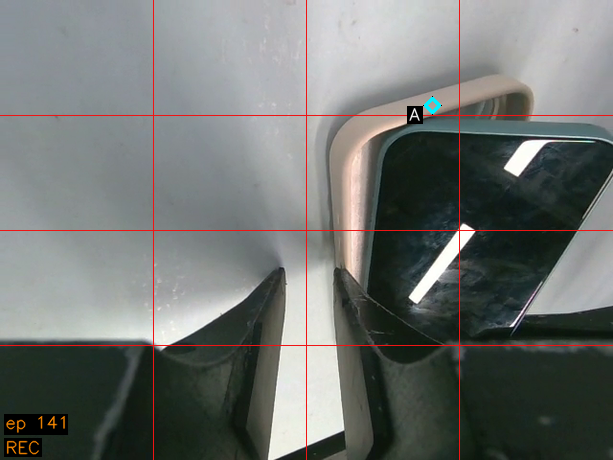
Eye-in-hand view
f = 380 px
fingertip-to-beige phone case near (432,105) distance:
0.077 m.
